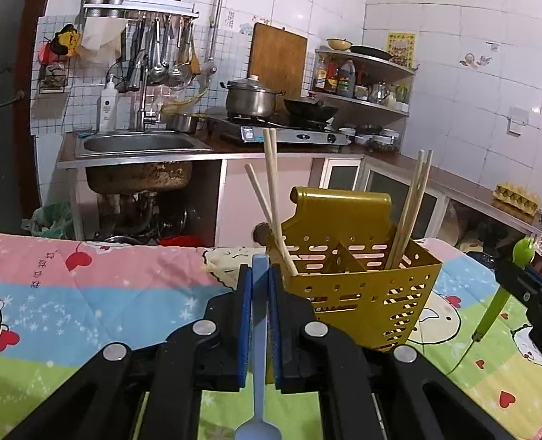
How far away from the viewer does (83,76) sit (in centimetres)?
102.9

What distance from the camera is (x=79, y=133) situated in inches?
42.40

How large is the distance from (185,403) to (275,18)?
193.6cm

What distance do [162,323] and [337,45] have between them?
1986 mm

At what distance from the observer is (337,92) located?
1862mm

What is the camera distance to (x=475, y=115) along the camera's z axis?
1.447m

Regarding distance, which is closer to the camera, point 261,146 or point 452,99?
point 261,146

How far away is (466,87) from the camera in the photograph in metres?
1.440

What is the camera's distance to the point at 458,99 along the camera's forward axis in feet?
4.951

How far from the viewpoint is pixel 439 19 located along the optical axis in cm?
142.0

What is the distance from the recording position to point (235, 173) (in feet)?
3.789

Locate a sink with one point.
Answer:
[138, 144]

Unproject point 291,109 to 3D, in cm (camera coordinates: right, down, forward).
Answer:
(11.4, -60.6, 150.1)

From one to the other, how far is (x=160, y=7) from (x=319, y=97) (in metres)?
1.245

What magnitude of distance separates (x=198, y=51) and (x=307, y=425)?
5.231ft

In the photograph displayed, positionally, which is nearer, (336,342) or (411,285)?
(336,342)

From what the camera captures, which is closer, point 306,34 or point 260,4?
point 260,4

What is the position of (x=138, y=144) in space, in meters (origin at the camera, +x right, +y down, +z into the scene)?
(-0.524, -0.295, 1.031)

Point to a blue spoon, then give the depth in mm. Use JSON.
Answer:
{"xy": [259, 428], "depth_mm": 150}

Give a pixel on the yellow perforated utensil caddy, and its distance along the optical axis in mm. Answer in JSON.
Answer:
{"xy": [357, 302], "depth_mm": 215}

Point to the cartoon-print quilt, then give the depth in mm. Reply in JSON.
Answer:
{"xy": [27, 302], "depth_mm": 232}
